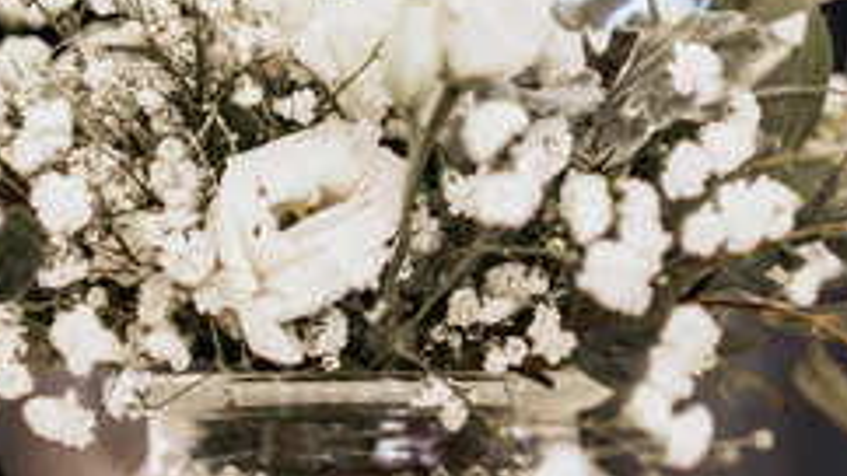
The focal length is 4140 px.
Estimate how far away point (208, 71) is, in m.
0.73
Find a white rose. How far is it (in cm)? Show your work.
Position in the image: (316, 232)
Edge pixels: (243, 337), (365, 124)
Apparent size = sqrt((365 - 243)^2 + (337 - 124)^2) = 245 px
Real size ≈ 4.2 cm
Depth = focal length * real size / apparent size = 4140 * 4.2 / 245 = 71.0 cm
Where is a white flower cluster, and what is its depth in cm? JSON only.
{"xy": [309, 152], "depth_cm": 70.8}
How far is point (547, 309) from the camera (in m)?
0.72
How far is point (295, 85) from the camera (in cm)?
73.2
